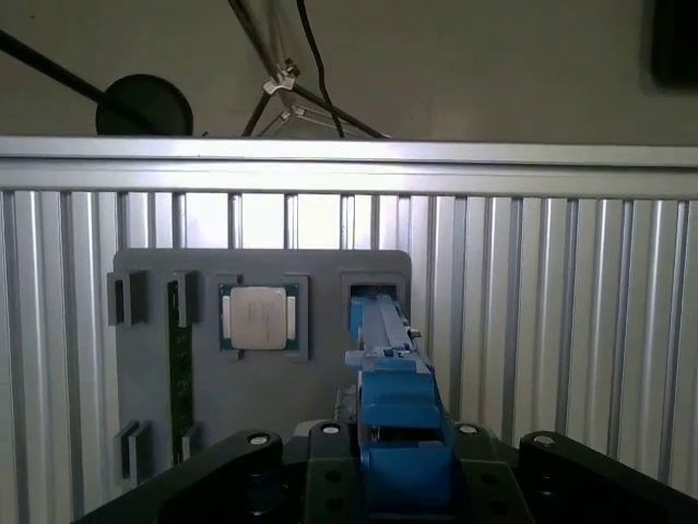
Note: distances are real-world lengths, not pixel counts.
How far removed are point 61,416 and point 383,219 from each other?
10.58 inches

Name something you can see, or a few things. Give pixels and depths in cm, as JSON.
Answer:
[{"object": "tray", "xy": [317, 377], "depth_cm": 29.9}, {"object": "disk", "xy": [386, 370], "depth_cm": 12.9}]

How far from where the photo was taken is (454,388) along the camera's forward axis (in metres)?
0.31

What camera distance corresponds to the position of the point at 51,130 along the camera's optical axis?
1.08 meters

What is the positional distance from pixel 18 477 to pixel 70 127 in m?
1.03

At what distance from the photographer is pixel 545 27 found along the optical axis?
1102mm

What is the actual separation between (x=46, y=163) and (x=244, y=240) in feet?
0.48

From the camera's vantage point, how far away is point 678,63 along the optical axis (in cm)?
107.4

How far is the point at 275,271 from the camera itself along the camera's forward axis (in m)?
0.30

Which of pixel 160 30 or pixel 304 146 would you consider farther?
pixel 160 30

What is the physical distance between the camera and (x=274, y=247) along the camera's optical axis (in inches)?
11.98

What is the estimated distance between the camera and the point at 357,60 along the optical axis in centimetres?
108.6

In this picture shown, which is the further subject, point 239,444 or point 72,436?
point 72,436

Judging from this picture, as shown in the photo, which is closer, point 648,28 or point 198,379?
point 198,379

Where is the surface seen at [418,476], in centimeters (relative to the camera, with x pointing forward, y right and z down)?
(10.3, 1.7, 5.2)

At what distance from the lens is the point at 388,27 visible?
1087 mm

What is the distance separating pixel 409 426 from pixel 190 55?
1184mm

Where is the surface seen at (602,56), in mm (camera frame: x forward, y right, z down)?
(1107, 651, -529)
